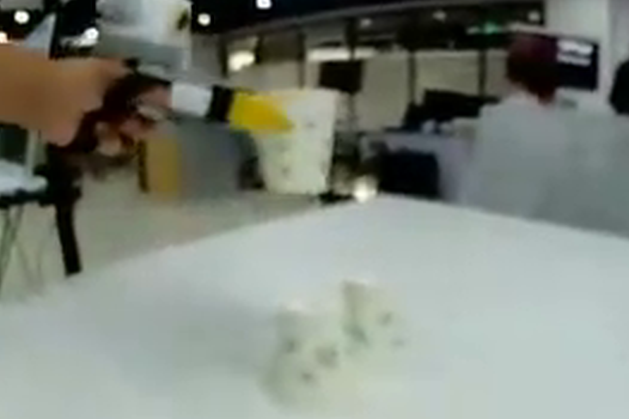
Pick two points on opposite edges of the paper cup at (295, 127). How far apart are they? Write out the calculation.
True size ≈ 8.3 cm
Opposite edges: (289, 191), (299, 89)
Apparent size = √((299 − 289)² + (191 − 89)²) = 102 px
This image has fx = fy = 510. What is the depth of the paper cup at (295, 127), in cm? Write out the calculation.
Distance = focal length × true size / apparent size = 510 × 8.3 / 102 = 41.5 cm
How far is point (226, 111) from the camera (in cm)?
36.6
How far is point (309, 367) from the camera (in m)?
0.390
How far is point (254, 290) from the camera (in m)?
0.657
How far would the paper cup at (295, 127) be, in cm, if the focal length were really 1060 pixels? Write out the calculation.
Distance = focal length × true size / apparent size = 1060 × 8.3 / 102 = 86.3 cm
